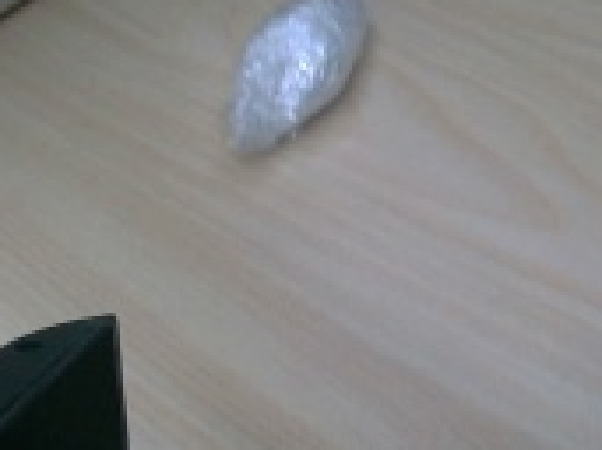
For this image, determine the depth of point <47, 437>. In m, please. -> 0.071 meters.
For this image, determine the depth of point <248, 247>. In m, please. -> 0.184 meters.
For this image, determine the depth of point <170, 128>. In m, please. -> 0.209 meters.
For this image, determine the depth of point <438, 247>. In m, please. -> 0.177 meters.
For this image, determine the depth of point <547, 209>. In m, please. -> 0.179 meters.
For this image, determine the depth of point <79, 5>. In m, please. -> 0.245 meters.
